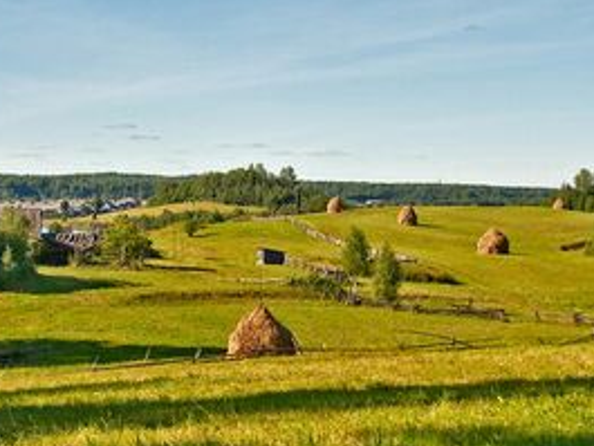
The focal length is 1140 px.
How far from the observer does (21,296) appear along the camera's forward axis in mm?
71256

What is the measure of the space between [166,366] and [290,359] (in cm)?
383

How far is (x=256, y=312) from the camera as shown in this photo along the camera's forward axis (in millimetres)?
37896

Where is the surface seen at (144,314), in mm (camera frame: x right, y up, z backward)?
(-8636, -5268, -64523)

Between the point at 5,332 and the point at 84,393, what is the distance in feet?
122

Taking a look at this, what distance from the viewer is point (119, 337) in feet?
185

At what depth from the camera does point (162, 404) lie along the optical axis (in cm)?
1827

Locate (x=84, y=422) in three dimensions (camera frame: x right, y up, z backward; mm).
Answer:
(-3060, -2877, -16230)

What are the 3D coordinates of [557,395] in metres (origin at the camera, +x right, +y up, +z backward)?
(3.75, -2.49, -16.13)

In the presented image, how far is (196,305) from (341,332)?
1553 centimetres

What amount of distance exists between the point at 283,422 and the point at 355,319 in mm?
47502

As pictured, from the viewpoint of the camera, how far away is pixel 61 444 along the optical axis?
1398 cm

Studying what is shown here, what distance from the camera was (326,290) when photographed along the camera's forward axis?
78.6 m

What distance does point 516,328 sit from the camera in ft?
200

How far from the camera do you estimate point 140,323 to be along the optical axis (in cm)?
6111

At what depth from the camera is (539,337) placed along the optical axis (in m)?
56.0
